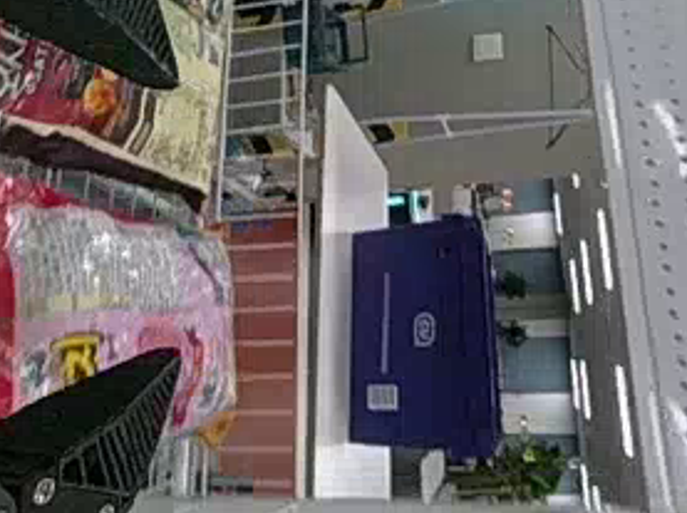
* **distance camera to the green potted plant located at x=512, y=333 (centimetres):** 1246.9
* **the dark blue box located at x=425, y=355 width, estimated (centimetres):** 33.0
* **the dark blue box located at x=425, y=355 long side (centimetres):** 49.8
